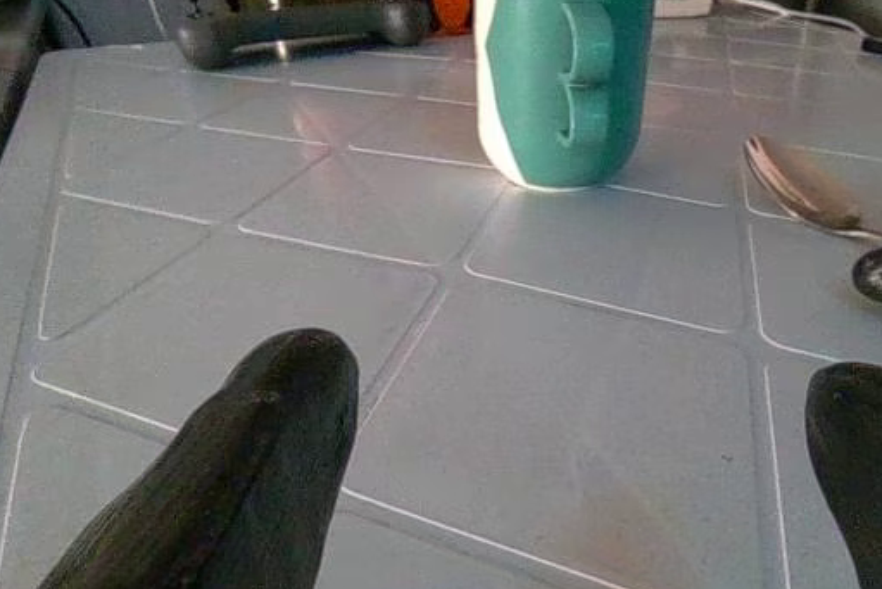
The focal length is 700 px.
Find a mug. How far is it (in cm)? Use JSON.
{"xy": [560, 19], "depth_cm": 26.5}
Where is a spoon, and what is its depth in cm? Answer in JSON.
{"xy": [817, 197], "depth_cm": 29.7}
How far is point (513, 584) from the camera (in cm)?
14.7
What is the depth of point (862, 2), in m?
0.858
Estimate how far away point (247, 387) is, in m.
0.077
